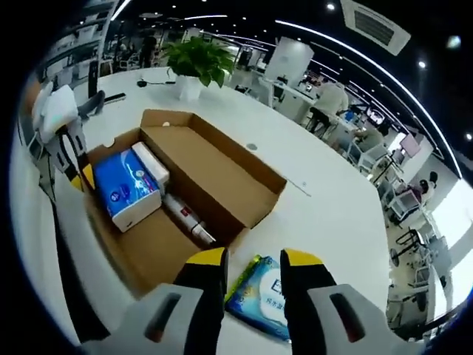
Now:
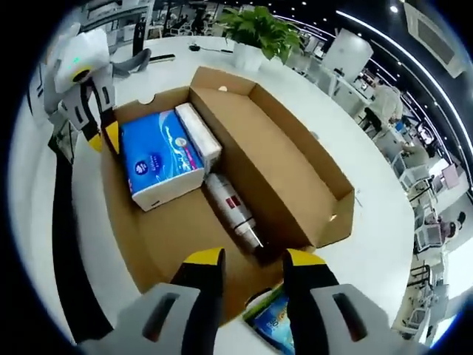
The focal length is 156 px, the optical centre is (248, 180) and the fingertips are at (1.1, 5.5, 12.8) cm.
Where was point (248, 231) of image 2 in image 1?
[201, 231]
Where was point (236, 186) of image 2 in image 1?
[185, 199]
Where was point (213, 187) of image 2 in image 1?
[170, 203]
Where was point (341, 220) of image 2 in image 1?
[271, 205]
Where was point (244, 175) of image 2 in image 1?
[189, 189]
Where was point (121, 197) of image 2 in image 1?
[103, 222]
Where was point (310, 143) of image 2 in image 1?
[241, 154]
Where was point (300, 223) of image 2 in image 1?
[235, 215]
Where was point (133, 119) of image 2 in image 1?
[101, 160]
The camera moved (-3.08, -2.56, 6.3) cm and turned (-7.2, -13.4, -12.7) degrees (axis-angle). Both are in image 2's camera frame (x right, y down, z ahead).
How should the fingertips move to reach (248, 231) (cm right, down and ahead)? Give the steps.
In image 1: (201, 231)
Lens distortion: small
Corrected for the turn = (201, 231) rotated by (7.2, 13.4, 12.7) degrees = (232, 202)
Parallax in y = 202 - 231 = -29 px
Pixels from centre = 202 - 180 = 22 px
Depth = (focal length × move down - pixels from centre × move ahead) / parallax = (156 × (-2.56) - 22 × 6.3) / (-29) = (-399.36 - 138.6) / (-29) = -537.96 / (-29) = 18.6 cm
Right of the camera ≈ 0.0 cm
Down from the camera ≈ 6.3 cm
Offset = (right, down, depth) - fingertips = (0.0, 6.3, 18.6) - (1.1, 5.5, 12.8) = (-1.1, 0.8, 5.8) cm
Between the fingers? no
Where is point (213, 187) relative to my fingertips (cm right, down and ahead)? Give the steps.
In image 1: (170, 203)
Lens distortion: small
Corrected for the turn = (170, 203) rotated by (7.2, 13.4, 12.7) degrees = (211, 170)
Parallax in y = 170 - 187 = -17 px
Pixels from centre = 170 - 180 = -10 px
Depth = (focal length × move down - pixels from centre × move ahead) / parallax = (156 × (-2.56) - (-10) × 6.3) / (-17) = (-399.36 - (-63)) / (-17) = -336.36 / (-17) = 19.8 cm
Right of the camera = (x - centre x) × depth / focal length = (213 - 248) × 19.8 / 156 = -4.4 cm
Down from the camera = (y - centre y) × depth / focal length = (187 - 180) × 19.8 / 156 = 0.9 cm
Offset = (right, down, depth) - fingertips = (-4.4, 0.9, 19.8) - (1.1, 5.5, 12.8) = (-5.5, -4.6, 7.0) cm
Between the fingers? no
